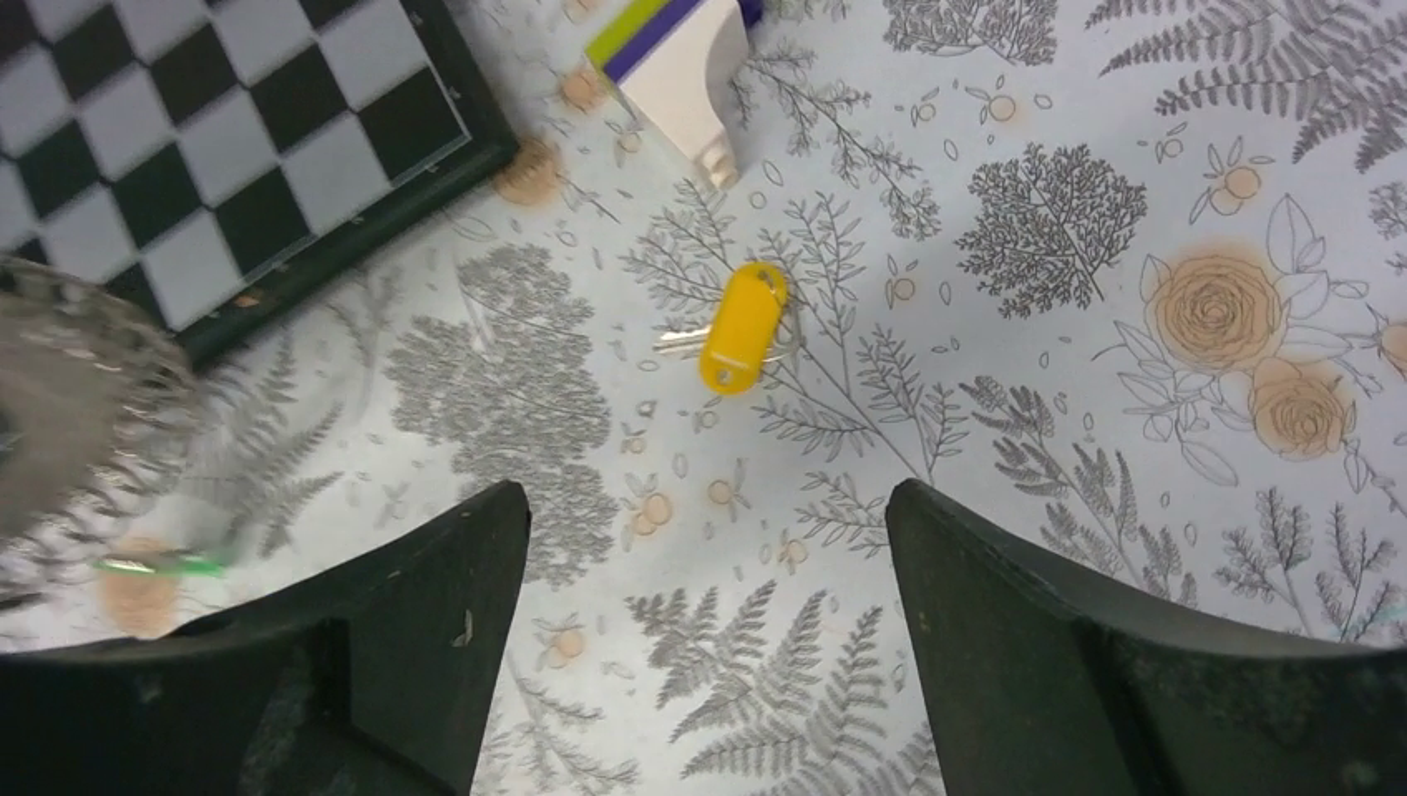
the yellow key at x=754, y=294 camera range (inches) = 10.0
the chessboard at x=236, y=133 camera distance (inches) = 11.1
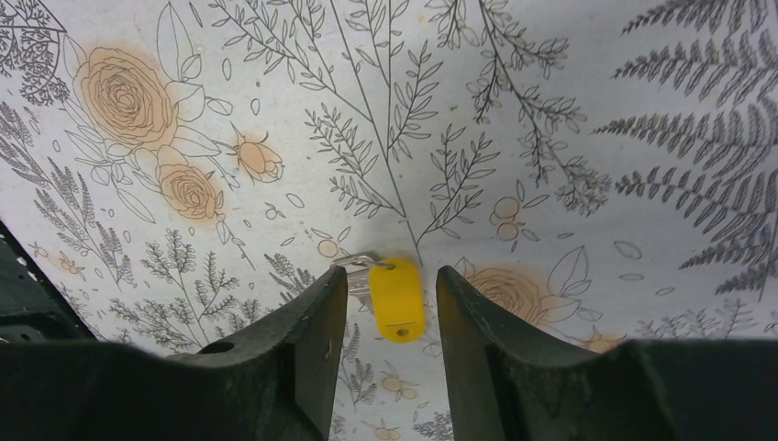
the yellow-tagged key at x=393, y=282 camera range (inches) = 6.6
